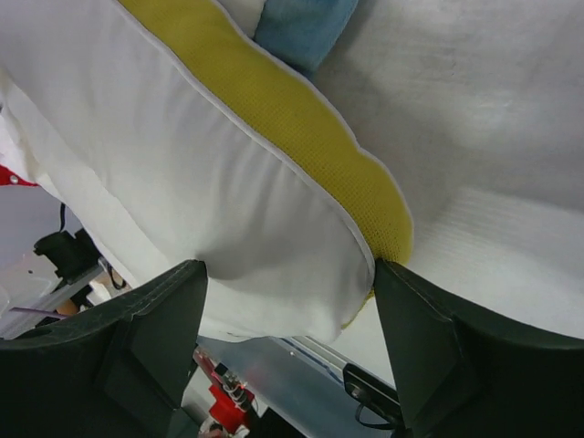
From this vantage point, how far off is the spot at pixel (x=498, y=71)? Use a full sentence.
Answer: The distance from the camera to the spot at pixel (x=498, y=71) comes out to 12.1 centimetres.
How far off is the spot at pixel (x=361, y=46) from whoever took this picture? Use a full sentence.
Answer: The picture puts the spot at pixel (x=361, y=46) at a depth of 14.5 centimetres.
What distance separates the spot at pixel (x=558, y=336) from the camera? Use a full sentence.
Answer: The depth of the spot at pixel (x=558, y=336) is 7.5 centimetres.
Could you estimate how far the spot at pixel (x=338, y=270) is from the camera? Use a full sentence.
Answer: The distance between the lens and the spot at pixel (x=338, y=270) is 13.2 centimetres.
how far past the spot at pixel (x=97, y=367) is the spot at pixel (x=27, y=202), depth-wise
Use a full sentence.
Answer: Taking the spot at pixel (x=97, y=367) as the reference, the spot at pixel (x=27, y=202) is farther away by 72.9 centimetres.
What's the distance from my viewpoint to the spot at pixel (x=357, y=198)? Use a full sentence.
Answer: Measured from the camera, the spot at pixel (x=357, y=198) is 12.3 centimetres away.
